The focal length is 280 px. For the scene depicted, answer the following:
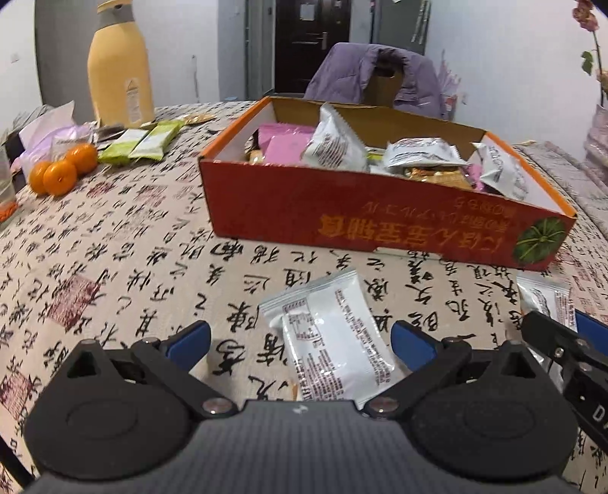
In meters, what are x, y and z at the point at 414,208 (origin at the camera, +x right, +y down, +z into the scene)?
(0.078, -0.031, 0.186)

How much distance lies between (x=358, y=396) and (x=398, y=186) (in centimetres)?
12.9

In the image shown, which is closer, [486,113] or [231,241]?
[231,241]

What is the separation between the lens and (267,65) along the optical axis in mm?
3715

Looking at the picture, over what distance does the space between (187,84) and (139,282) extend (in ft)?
9.446

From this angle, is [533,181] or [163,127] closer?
[533,181]

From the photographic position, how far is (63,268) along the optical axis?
0.623ft

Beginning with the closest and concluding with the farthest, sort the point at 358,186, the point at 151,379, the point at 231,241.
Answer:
the point at 151,379, the point at 358,186, the point at 231,241

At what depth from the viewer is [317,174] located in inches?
6.98

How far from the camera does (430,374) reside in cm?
7.2

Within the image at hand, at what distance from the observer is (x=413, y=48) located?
7.172 ft

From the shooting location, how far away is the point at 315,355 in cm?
14.4

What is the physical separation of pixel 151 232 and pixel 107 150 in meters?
0.228

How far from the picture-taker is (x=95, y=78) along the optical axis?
37.2 cm

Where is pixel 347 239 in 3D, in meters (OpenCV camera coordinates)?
(0.035, -0.011, 0.214)

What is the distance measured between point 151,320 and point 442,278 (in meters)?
0.214

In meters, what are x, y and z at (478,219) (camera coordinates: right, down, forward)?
(0.133, -0.025, 0.183)

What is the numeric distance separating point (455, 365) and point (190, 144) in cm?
43.5

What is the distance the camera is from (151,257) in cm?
20.8

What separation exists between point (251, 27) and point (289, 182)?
12.716ft

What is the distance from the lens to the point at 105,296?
175 millimetres

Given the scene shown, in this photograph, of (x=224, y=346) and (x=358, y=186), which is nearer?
(x=224, y=346)

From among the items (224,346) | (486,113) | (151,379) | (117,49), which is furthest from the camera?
(486,113)
